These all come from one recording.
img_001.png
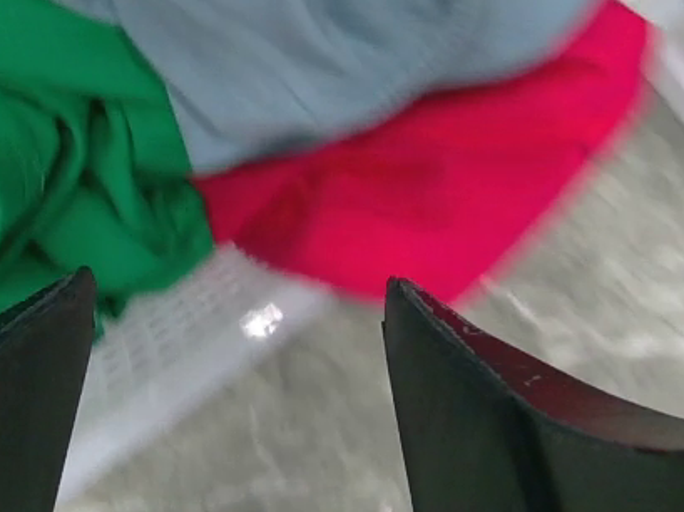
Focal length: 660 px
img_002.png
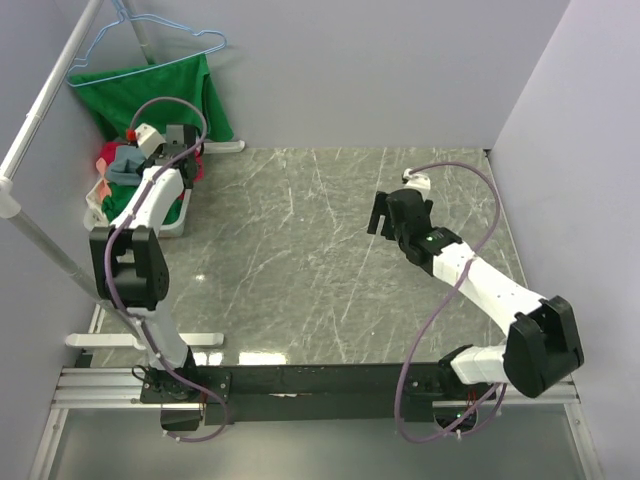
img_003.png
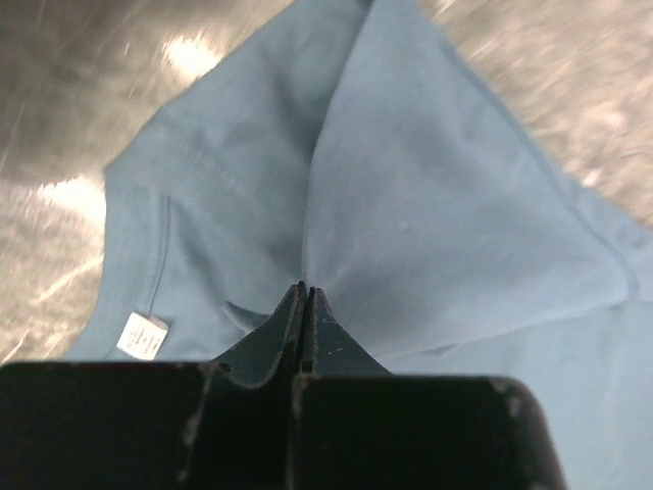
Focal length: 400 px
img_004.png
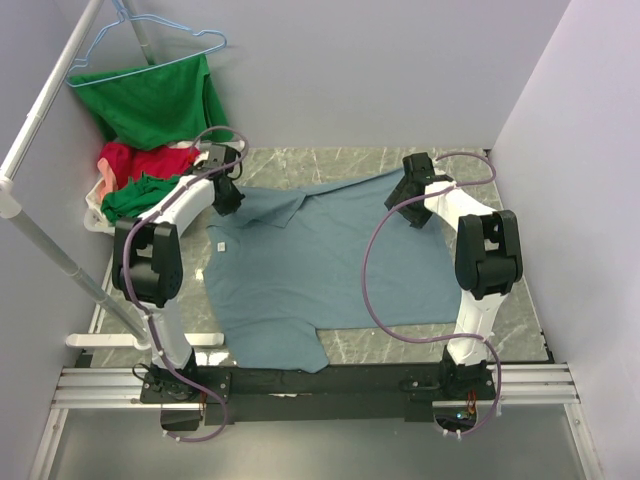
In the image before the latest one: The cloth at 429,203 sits 23 centimeters from the camera.
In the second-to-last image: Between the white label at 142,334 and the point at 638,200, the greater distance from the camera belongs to the point at 638,200.
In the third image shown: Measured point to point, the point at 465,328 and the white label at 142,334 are 19 centimeters apart.
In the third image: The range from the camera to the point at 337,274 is 23 centimeters.
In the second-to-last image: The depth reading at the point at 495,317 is 25 centimeters.
